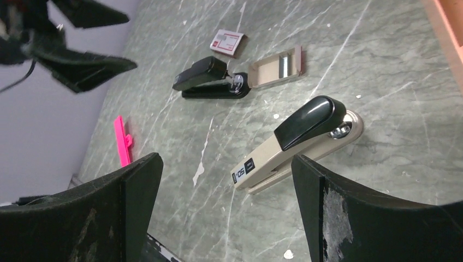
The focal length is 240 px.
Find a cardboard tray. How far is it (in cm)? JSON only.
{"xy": [266, 75], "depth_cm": 33.6}
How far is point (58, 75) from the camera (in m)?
0.26
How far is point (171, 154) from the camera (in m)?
0.42
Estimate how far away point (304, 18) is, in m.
0.32
